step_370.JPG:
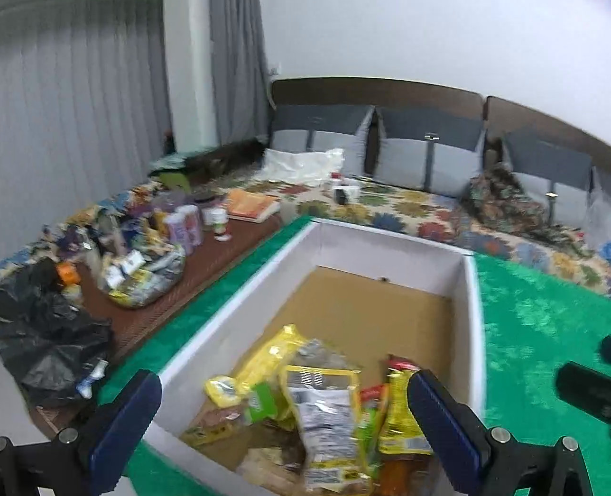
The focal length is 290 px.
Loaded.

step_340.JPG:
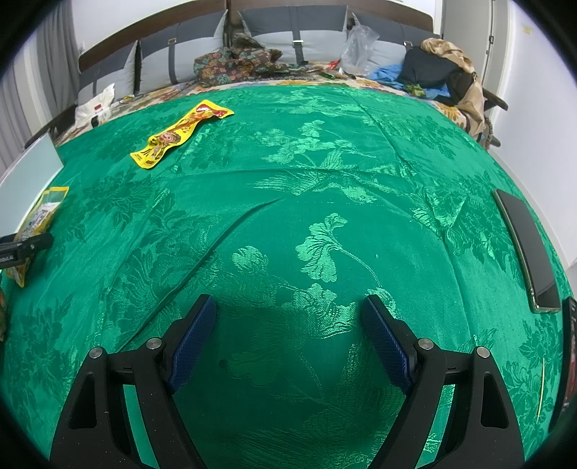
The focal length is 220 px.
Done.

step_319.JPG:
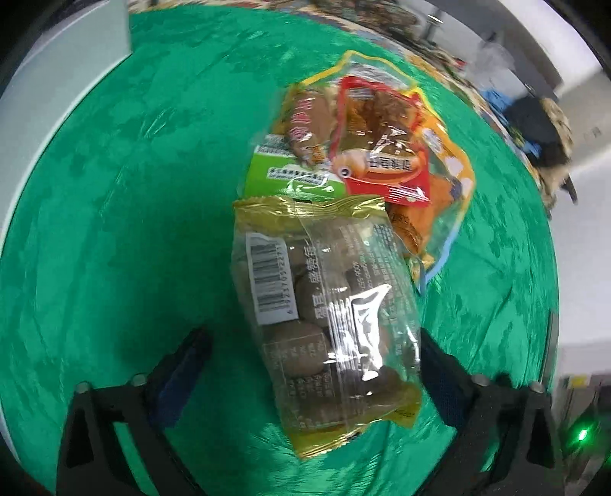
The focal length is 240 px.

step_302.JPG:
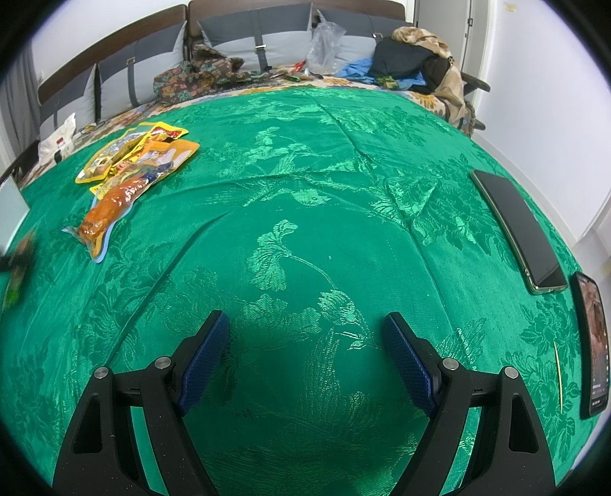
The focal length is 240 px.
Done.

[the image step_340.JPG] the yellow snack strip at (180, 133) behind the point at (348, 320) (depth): 0.14 m.
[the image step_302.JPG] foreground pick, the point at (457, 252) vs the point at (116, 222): The point at (457, 252).
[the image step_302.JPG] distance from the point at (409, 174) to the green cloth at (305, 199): 0.11 m.
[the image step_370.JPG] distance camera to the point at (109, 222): 0.80 m.
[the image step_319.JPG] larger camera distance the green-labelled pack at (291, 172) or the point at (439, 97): The point at (439, 97).
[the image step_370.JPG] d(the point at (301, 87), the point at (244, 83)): 0.37 m.
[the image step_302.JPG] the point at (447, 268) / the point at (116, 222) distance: 0.28 m.
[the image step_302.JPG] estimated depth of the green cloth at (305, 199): 0.18 m.
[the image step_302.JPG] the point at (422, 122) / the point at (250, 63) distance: 0.97 m.
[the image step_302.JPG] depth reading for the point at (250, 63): 0.84 m.
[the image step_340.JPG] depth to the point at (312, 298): 0.12 m.
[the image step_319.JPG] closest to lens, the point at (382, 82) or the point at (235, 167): The point at (235, 167).
